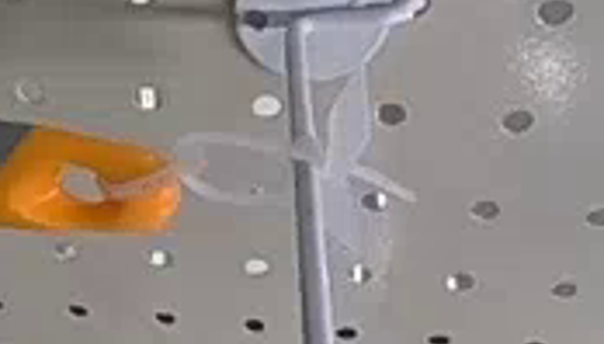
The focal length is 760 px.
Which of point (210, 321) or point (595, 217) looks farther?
point (210, 321)

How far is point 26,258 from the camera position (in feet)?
0.724

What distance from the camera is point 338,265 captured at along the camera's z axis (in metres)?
0.220

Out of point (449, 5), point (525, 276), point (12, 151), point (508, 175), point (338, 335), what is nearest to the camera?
point (12, 151)

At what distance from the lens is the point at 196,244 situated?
0.706ft

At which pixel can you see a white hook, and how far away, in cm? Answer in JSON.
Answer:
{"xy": [328, 39], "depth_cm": 16.5}

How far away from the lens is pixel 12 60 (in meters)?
0.173

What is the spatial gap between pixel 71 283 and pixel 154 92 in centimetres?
8.2

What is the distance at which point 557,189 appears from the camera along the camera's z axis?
7.82 inches

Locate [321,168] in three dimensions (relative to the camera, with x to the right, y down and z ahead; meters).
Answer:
(0.003, 0.000, 0.124)

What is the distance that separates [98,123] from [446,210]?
93 mm

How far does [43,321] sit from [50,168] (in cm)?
13.7

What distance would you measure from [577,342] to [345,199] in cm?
9.3

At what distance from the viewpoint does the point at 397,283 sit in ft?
0.737

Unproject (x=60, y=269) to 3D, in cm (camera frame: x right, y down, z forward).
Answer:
(-7.4, 3.0, 22.4)

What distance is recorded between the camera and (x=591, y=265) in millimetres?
217

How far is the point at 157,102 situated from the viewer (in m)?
0.181

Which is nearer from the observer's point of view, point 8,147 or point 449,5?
point 8,147
